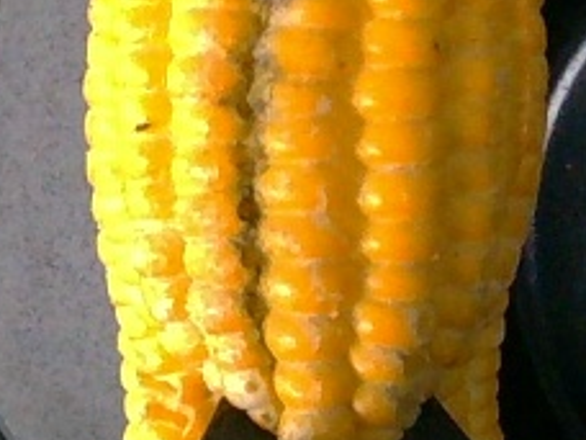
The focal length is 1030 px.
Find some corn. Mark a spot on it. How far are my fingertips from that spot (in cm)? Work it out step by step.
Where the fingertips would meet: at (290, 386), depth ≈ 10.0 cm
Corn: at (314, 91), depth ≈ 8.3 cm
Ahead = object depth - fingertip depth = 8.3 - 10.0 = -1.7 cm
Right of the fingertips ≈ 0.1 cm
Down from the fingertips ≈ -2.8 cm
Straight-line distance = √(ahead² + right² + down²) = √((-1.7)² + 0.1² + (-2.8)²) = 3.3 cm
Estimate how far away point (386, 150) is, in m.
0.08
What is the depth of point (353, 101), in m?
0.08
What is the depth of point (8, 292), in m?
0.51
